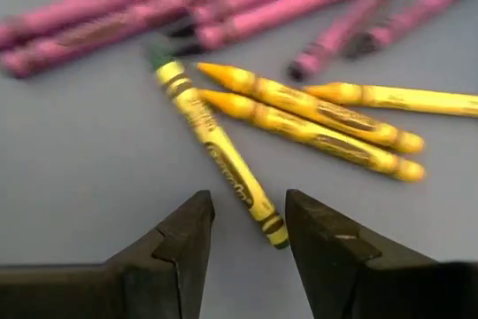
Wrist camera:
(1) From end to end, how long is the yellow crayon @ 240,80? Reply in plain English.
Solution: 10 cm.
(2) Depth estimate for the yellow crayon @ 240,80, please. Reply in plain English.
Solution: It's 11 cm away.
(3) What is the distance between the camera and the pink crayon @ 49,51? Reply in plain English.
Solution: Looks like 10 cm.
